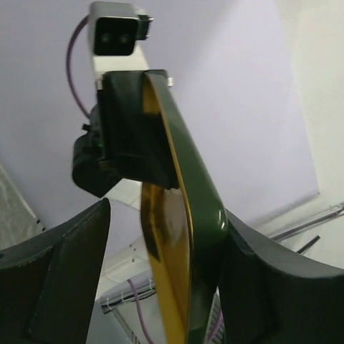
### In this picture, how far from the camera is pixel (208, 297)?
12.6 cm

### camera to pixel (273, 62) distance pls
83.4 cm

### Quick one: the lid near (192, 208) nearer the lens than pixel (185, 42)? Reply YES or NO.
YES

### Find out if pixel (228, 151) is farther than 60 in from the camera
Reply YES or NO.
NO

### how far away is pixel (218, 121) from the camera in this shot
86.2 cm

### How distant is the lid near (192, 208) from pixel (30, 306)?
6.9 cm

